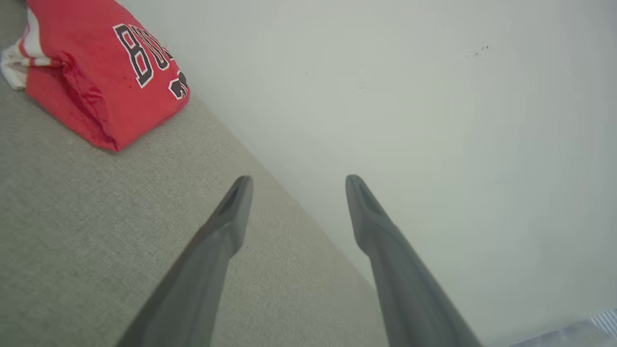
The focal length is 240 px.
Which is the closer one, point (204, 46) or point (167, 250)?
point (167, 250)

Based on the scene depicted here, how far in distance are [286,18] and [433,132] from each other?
45.2cm

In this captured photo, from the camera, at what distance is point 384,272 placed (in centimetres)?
6.4

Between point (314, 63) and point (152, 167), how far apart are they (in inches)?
17.17

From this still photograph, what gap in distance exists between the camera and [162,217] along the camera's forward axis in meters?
0.21

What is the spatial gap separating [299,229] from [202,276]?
0.36m

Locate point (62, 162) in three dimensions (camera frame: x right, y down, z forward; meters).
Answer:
(-0.188, -0.003, 0.172)

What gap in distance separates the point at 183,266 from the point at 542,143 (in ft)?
2.84

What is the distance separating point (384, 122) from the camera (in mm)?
602

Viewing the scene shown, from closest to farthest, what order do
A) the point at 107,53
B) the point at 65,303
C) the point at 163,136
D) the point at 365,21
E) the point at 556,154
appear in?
the point at 65,303
the point at 107,53
the point at 163,136
the point at 365,21
the point at 556,154

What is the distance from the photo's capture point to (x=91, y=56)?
0.21 meters

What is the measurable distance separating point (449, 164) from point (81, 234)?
73.4cm

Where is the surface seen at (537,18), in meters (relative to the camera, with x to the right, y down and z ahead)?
(0.517, -0.333, 0.492)

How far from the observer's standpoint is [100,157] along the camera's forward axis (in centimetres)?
19.9

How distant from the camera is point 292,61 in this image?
55.3 cm

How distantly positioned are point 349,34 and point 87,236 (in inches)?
22.15

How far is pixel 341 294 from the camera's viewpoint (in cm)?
39.6

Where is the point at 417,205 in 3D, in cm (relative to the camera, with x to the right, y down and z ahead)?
(32.7, 11.7, 69.8)

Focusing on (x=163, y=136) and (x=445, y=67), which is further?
(x=445, y=67)

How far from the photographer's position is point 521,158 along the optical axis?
24.65 inches

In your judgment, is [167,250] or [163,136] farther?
[163,136]

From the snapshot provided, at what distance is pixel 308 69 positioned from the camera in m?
0.56

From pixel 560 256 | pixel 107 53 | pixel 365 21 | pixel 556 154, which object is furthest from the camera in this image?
pixel 560 256
